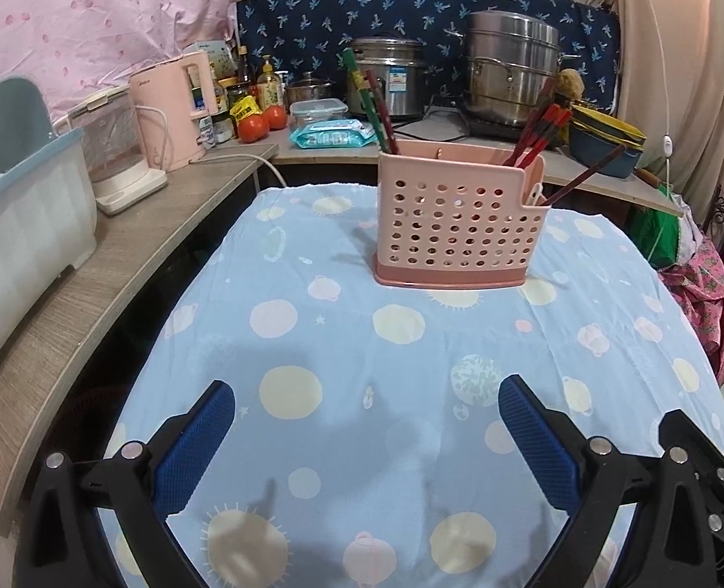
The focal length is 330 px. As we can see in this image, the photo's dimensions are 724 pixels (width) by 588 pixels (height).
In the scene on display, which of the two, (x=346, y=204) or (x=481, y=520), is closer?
(x=481, y=520)

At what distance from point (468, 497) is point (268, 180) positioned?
682mm

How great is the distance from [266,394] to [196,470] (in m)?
0.18

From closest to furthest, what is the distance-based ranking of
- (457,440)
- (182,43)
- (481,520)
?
1. (481,520)
2. (457,440)
3. (182,43)

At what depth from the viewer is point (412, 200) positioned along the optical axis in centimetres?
28.9

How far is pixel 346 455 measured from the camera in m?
0.22

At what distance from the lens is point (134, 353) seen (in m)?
0.52

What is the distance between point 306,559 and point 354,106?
3.193 ft

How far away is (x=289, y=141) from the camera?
73.0 cm

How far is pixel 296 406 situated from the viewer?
0.807 ft

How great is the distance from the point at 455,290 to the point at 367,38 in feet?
2.63

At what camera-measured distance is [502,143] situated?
72.4cm

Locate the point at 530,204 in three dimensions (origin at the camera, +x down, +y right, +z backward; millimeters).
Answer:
(-100, 190, -321)

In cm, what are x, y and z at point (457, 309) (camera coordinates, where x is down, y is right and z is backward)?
(1.6, 9.8, -32.3)

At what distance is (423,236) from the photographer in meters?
0.31

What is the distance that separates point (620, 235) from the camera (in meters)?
0.46

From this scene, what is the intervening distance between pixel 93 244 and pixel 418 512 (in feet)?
1.68

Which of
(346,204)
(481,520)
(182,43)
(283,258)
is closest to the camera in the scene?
(481,520)

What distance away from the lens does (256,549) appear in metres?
0.16

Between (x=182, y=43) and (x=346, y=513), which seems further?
(x=182, y=43)

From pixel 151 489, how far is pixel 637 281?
0.56 meters

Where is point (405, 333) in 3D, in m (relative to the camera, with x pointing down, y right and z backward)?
(0.037, 0.040, -0.298)

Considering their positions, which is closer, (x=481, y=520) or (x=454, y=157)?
(x=481, y=520)
